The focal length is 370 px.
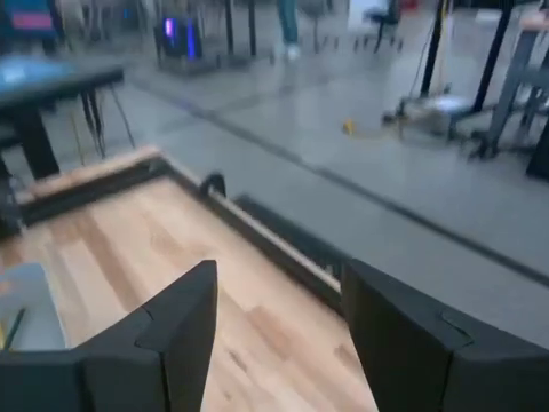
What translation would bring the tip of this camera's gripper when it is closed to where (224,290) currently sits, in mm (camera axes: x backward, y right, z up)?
(-436, -76, -106)

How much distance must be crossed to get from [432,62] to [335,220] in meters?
2.18

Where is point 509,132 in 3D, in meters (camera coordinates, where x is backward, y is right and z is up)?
(-2.974, 1.791, 0.566)

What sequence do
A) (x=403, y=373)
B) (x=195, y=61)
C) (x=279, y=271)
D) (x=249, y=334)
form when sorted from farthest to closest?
(x=195, y=61) > (x=279, y=271) > (x=249, y=334) > (x=403, y=373)

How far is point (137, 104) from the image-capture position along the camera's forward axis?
12.649 ft

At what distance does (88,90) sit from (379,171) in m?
1.99

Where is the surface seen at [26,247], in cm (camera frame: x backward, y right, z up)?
(-62.4, -44.5, -7.5)

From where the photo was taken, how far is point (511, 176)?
251.5cm

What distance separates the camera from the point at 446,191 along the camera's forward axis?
7.794ft

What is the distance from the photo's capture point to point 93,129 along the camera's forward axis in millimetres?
1518

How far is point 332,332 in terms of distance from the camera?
0.49m

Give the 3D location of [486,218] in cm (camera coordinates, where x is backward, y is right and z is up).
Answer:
(-215.0, 117.4, -6.7)

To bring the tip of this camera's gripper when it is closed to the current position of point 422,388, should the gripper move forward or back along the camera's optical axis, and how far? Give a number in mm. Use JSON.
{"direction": "back", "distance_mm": 42}

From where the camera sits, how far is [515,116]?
3039 millimetres

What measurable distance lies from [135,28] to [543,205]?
18.370ft

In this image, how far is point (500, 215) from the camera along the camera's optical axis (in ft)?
7.12

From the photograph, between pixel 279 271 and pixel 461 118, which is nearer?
pixel 279 271

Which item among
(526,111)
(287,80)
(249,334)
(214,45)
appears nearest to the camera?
(249,334)

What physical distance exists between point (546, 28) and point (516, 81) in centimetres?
37.8

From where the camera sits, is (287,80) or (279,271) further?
(287,80)

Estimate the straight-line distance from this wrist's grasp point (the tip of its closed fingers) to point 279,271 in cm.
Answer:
47.6

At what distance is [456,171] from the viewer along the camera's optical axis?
2592mm

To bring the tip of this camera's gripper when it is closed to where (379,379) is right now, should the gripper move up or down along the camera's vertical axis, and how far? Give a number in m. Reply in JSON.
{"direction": "down", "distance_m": 0.020}

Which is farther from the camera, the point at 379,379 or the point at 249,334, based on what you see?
the point at 249,334

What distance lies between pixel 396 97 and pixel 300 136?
4.276 feet

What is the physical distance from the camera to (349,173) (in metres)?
2.57

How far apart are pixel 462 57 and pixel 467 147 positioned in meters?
1.98
